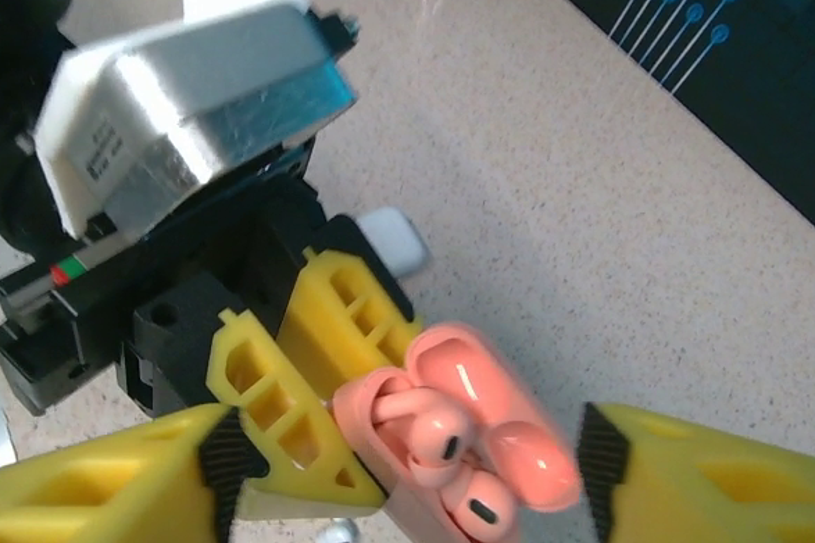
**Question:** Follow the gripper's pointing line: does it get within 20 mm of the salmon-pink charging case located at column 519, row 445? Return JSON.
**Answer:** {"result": false}

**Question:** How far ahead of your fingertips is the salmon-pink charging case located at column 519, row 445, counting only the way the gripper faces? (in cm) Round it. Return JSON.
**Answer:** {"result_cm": 3}

